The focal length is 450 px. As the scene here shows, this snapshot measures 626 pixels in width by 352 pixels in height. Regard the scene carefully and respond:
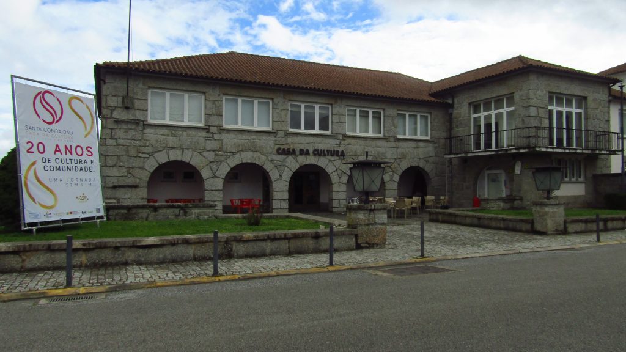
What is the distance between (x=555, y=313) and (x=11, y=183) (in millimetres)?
10486

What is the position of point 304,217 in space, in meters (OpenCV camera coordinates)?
(-0.26, 1.34, 14.43)

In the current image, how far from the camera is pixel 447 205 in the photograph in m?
23.4

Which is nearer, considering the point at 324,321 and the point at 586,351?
the point at 586,351

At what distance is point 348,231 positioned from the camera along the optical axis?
1097 centimetres

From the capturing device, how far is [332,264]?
9.11 m

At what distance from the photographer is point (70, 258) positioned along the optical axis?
714cm

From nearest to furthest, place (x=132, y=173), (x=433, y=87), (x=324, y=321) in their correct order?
(x=324, y=321) < (x=132, y=173) < (x=433, y=87)

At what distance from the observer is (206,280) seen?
7723 millimetres

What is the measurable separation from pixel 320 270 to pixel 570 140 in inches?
742

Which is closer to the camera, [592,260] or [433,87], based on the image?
[592,260]

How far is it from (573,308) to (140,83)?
55.8ft

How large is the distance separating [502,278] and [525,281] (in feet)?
1.21

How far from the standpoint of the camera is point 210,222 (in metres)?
13.0

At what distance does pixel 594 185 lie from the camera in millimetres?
23609

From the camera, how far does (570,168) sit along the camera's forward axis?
75.3ft

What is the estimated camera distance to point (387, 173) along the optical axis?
2297cm

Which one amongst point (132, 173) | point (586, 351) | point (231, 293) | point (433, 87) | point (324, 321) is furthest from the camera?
point (433, 87)

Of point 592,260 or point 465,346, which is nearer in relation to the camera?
point 465,346

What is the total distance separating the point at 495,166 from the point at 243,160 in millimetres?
12875

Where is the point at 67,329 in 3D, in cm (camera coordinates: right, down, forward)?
(-276, 172, 508)

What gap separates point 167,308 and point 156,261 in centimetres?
323

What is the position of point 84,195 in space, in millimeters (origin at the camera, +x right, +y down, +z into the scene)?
(-5680, 494, 11234)
